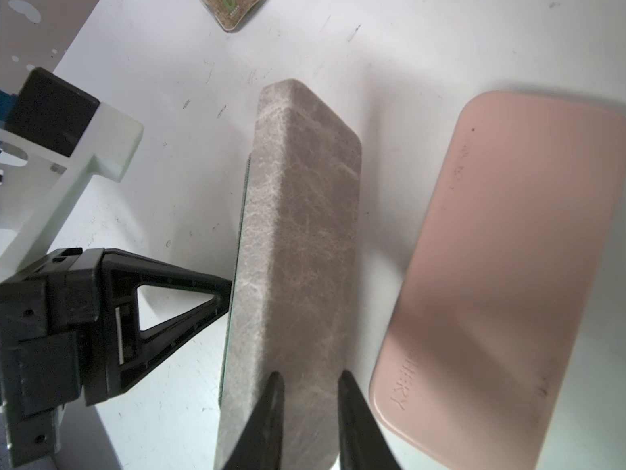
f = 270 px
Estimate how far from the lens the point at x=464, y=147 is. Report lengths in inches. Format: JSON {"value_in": 5.3}
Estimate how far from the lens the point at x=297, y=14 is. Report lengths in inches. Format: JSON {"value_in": 8.2}
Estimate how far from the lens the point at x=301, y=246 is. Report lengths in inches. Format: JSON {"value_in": 4.2}
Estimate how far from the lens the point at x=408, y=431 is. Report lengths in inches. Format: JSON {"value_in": 5.0}
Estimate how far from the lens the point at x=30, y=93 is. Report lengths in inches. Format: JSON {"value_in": 4.6}
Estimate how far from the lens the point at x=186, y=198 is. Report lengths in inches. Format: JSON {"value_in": 8.6}
